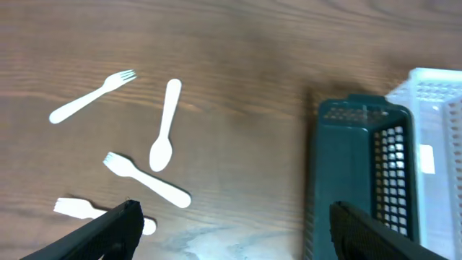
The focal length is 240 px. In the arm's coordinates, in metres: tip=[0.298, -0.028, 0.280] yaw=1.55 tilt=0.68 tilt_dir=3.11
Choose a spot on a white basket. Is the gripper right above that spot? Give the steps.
White basket: pixel (429, 94)
Where the gripper would land: (229, 191)
Offset right in the picture ≈ 0.328 m
Offset up in the picture ≈ 0.159 m
Picture right, in the arm's axes = (cos(yaw), sin(yaw)) = (cos(1.55), sin(1.55)) = (0.021, 1.000)
Picture up, in the arm's axes = (-sin(yaw), cos(yaw)) = (-1.000, 0.021)
Move = offset right × picture right + offset up × picture up = 0.328 × (0.021, 1.000) + 0.159 × (-1.000, 0.021) = (-0.152, 0.331) m
New position = tip + move = (0.298, -0.028) + (-0.152, 0.331) = (0.146, 0.303) m
Distance to move = √((-0.152)² + 0.331²) = 0.364 m
Lined up (within 0.02 m)? 0.364 ≥ 0.02, so no
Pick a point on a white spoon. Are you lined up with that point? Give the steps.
White spoon: pixel (161, 149)
Where the gripper would land: (229, 191)
Offset right in the picture ≈ -0.114 m
Offset up in the picture ≈ 0.067 m
Picture right, in the arm's axes = (cos(yaw), sin(yaw)) = (cos(1.55), sin(1.55)) = (0.021, 1.000)
Picture up, in the arm's axes = (-sin(yaw), cos(yaw)) = (-1.000, 0.021)
Move = offset right × picture right + offset up × picture up = -0.114 × (0.021, 1.000) + 0.067 × (-1.000, 0.021) = (-0.069, -0.113) m
New position = tip + move = (0.298, -0.028) + (-0.069, -0.113) = (0.229, -0.141) m
Distance to move = √((-0.069)² + (-0.113)²) = 0.132 m
Lined up (within 0.02 m)? 0.132 ≥ 0.02, so no
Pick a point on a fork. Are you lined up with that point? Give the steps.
Fork: pixel (125, 76)
Where the gripper would land: (229, 191)
Offset right in the picture ≈ -0.188 m
Offset up in the picture ≈ 0.196 m
Picture right, in the arm's axes = (cos(yaw), sin(yaw)) = (cos(1.55), sin(1.55)) = (0.021, 1.000)
Picture up, in the arm's axes = (-sin(yaw), cos(yaw)) = (-1.000, 0.021)
Move = offset right × picture right + offset up × picture up = -0.188 × (0.021, 1.000) + 0.196 × (-1.000, 0.021) = (-0.200, -0.184) m
New position = tip + move = (0.298, -0.028) + (-0.200, -0.184) = (0.098, -0.212) m
Distance to move = √((-0.200)² + (-0.184)²) = 0.272 m
Lined up (within 0.02 m)? 0.272 ≥ 0.02, so no
